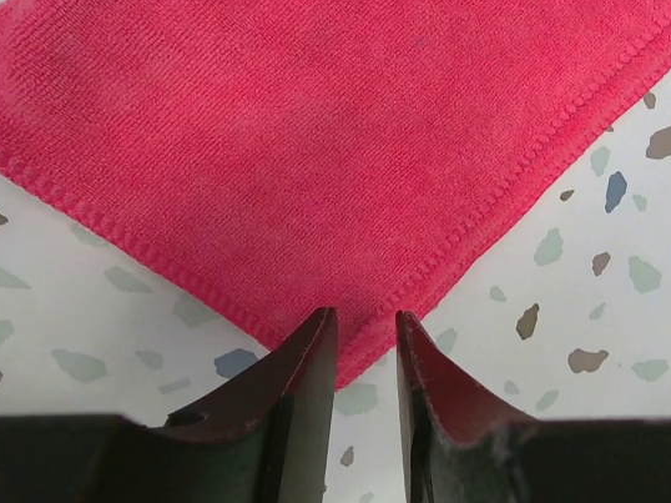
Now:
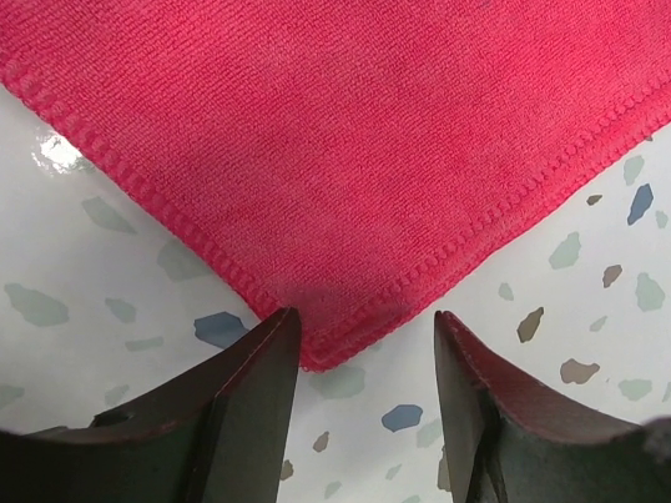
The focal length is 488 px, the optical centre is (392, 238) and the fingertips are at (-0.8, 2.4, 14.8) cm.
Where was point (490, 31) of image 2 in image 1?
[429, 64]
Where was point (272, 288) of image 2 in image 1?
[275, 324]
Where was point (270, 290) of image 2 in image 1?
[274, 326]
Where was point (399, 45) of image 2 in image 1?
[348, 93]
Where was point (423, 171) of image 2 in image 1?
[392, 197]
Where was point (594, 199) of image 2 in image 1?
[566, 194]
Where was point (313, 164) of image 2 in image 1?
[291, 208]
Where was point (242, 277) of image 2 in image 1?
[247, 317]
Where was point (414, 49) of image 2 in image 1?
[362, 93]
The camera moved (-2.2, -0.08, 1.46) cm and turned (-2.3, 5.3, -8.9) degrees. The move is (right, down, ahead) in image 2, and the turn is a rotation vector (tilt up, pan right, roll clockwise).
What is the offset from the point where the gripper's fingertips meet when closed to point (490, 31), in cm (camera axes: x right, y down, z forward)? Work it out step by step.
In image 1: (429, 64)
Lens distortion: small
Without the rotation = (429, 64) rotated by (2.3, -5.3, 8.9) degrees = (412, 47)
Shift in x = 412 - 490 = -78 px
Pixels from centre = 412 - 392 = 20 px
Depth = (focal length * move right - pixels from centre * move ahead) / shift = (488 * (-2.2) - 20 * 1.46) / (-78) = (-1073.6 - 29.2) / (-78) = -1102.8 / (-78) = 14.1 cm
Right of the camera = (x - centre x) * depth / focal length = (490 - 392) * 14.1 / 488 = 2.8 cm
Down from the camera = (y - centre y) * depth / focal length = (31 - 238) * 14.1 / 488 = -6.0 cm
Offset = (right, down, depth) - fingertips = (2.8, -6.0, 14.1) - (-0.8, 2.4, 14.8) = (3.6, -8.4, -0.7) cm
Between the fingers? no
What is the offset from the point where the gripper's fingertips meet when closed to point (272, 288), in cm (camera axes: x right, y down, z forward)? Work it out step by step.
In image 1: (275, 324)
Lens distortion: small
Without the rotation = (275, 324) rotated by (2.3, -5.3, 8.9) degrees = (216, 283)
Shift in x = 216 - 272 = -56 px
Pixels from centre = 216 - 392 = -176 px
Depth = (focal length * move right - pixels from centre * move ahead) / shift = (488 * (-2.2) - (-176) * 1.46) / (-56) = (-1073.6 - (-256.96)) / (-56) = -816.64 / (-56) = 14.6 cm
Right of the camera = (x - centre x) * depth / focal length = (272 - 392) * 14.6 / 488 = -3.6 cm
Down from the camera = (y - centre y) * depth / focal length = (288 - 238) * 14.6 / 488 = 1.5 cm
Offset = (right, down, depth) - fingertips = (-3.6, 1.5, 14.6) - (-0.8, 2.4, 14.8) = (-2.8, -0.9, -0.2) cm
Between the fingers? maybe
